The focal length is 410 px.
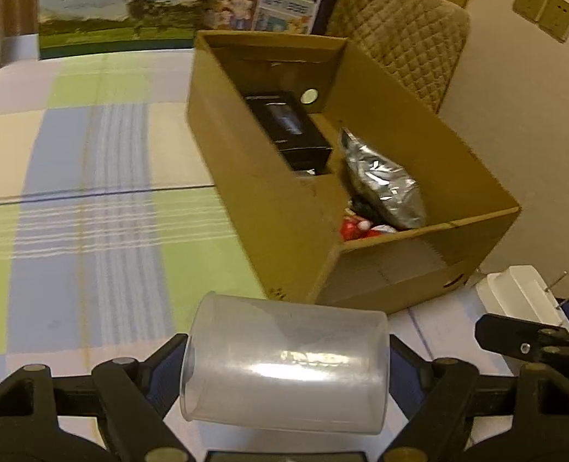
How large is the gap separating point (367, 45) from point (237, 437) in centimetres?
79.4

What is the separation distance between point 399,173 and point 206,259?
232 mm

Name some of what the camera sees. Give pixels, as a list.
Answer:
- clear cup [286,372]

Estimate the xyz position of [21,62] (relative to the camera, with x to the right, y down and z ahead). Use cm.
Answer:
(-43.1, -28.1, 53.0)

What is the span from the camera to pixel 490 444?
2.27 inches

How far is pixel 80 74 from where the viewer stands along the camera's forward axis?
21.12 inches

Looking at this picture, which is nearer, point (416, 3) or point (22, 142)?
point (22, 142)

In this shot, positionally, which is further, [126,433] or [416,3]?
[416,3]

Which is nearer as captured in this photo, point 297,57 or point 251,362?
point 251,362

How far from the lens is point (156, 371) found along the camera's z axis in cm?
10.9

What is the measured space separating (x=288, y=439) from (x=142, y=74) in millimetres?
538

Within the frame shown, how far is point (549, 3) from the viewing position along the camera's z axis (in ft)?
2.13

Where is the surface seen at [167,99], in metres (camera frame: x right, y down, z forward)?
(-0.163, -0.184, 0.536)

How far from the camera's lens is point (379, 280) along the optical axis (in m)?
0.30

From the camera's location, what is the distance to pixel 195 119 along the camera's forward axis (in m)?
0.47

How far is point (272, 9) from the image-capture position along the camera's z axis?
631 mm

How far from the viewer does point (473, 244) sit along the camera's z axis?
13.15 inches

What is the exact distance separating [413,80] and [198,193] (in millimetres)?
712
